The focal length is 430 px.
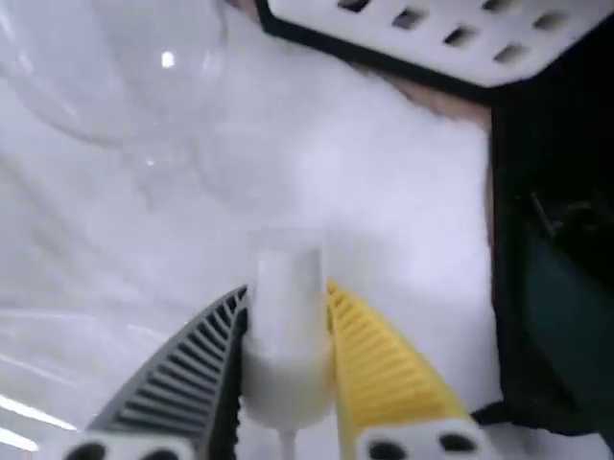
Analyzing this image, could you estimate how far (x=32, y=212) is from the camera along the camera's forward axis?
0.390ft

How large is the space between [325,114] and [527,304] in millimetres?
76

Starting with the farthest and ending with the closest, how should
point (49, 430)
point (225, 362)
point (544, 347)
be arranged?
point (49, 430), point (544, 347), point (225, 362)

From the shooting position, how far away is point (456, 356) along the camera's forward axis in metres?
0.14

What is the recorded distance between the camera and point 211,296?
130 millimetres

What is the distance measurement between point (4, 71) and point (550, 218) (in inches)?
5.40

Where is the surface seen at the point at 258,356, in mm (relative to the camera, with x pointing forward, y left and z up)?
(105, 12, -31)

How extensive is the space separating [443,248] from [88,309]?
4.22 inches

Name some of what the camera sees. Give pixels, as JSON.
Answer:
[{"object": "clear bottle", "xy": [110, 61]}]

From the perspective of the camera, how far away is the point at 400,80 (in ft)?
0.33

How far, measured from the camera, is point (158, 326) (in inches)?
5.32

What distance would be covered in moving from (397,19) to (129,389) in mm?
88

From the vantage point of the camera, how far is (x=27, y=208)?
0.389ft

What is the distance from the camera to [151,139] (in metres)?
0.11

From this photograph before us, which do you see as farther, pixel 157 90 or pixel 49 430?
pixel 49 430

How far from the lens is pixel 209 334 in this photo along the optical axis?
4.07 inches

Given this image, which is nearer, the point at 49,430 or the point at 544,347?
the point at 544,347

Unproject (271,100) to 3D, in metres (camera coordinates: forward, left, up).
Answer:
(0.104, 0.009, 0.032)
